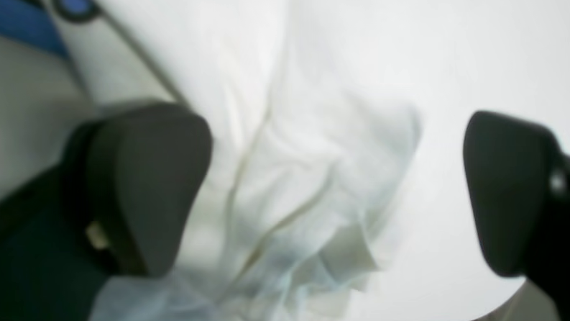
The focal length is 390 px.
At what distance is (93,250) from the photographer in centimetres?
7.7

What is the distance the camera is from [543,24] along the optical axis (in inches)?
7.86

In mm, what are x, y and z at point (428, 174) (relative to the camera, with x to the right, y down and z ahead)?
(80, 8, 214)

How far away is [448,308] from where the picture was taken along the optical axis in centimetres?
24.5

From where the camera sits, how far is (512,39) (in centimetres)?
19.9

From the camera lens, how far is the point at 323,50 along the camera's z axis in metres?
0.167

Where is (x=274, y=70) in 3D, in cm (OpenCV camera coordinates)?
(-0.4, -3.7, 16.4)

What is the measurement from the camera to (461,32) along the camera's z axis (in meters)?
0.189

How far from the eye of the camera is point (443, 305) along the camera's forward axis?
24.4 cm

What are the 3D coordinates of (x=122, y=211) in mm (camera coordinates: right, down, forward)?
(-28, 9, 72)

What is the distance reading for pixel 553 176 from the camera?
0.063 meters

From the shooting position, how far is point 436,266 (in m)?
0.237
